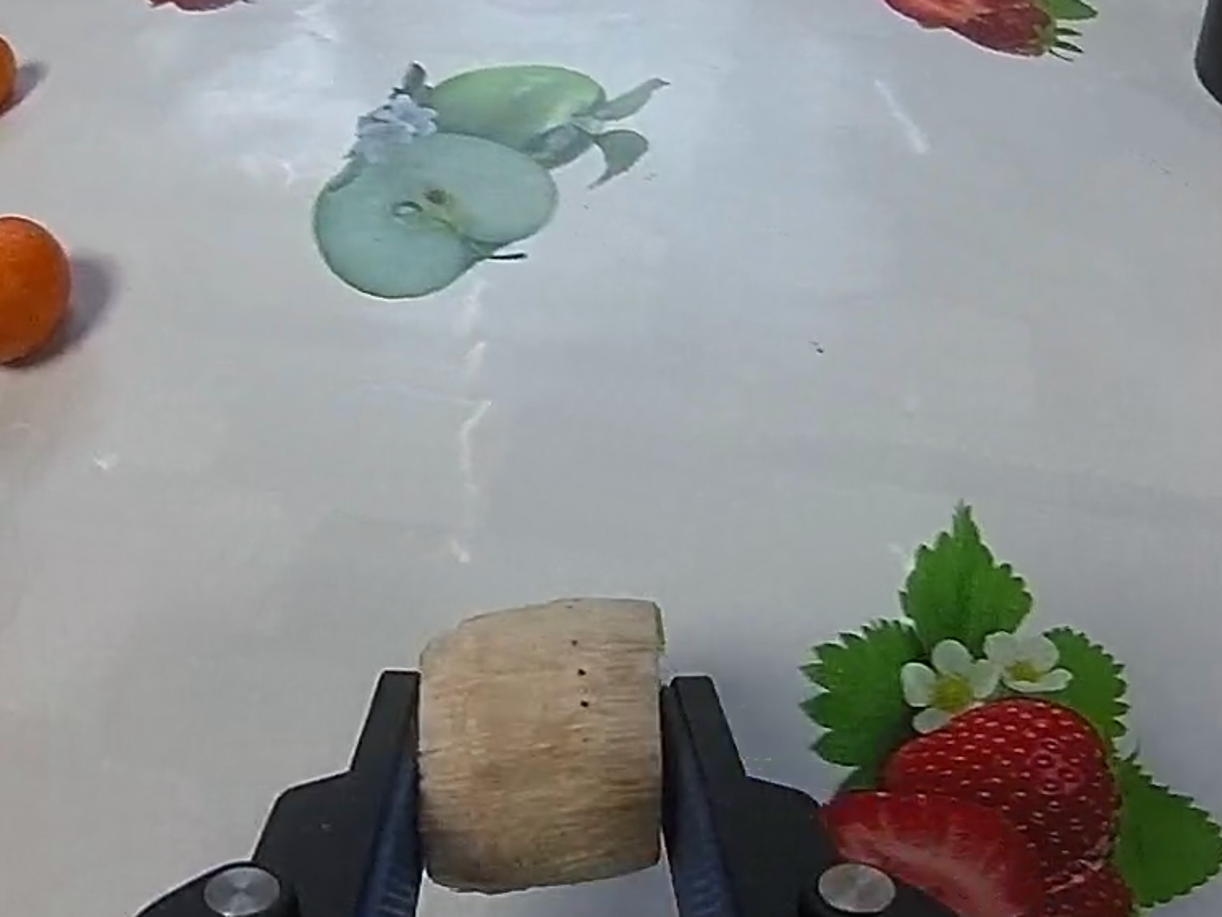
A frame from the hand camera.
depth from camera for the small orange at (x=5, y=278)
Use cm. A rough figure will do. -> 21cm
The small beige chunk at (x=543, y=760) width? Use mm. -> 26mm
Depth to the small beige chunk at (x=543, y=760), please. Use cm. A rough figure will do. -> 10cm
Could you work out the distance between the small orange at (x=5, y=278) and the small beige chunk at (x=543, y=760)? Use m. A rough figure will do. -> 0.18m
